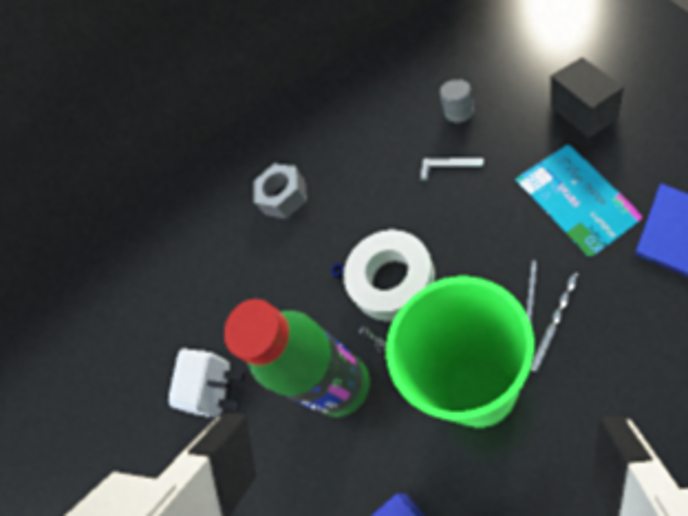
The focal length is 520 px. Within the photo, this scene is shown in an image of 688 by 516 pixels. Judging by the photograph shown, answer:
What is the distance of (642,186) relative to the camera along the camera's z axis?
338mm

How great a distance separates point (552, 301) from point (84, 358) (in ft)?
1.356

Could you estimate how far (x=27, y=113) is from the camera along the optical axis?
52.7 centimetres

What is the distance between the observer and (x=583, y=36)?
1.382 ft

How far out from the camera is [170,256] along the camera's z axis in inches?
18.05

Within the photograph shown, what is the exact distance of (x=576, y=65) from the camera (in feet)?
1.187

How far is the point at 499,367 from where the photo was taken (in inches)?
12.41

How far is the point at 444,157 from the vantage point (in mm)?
406

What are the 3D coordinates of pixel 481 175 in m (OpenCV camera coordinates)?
(0.106, -0.065, 0.387)

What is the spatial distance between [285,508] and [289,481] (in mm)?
19

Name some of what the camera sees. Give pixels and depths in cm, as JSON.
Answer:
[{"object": "bottle", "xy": [296, 358], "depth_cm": 25.9}, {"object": "cup", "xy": [461, 351], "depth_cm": 30.9}]

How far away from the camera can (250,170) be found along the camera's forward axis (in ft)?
1.544

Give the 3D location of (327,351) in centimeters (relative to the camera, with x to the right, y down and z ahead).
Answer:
(-1.0, 5.1, 27.9)
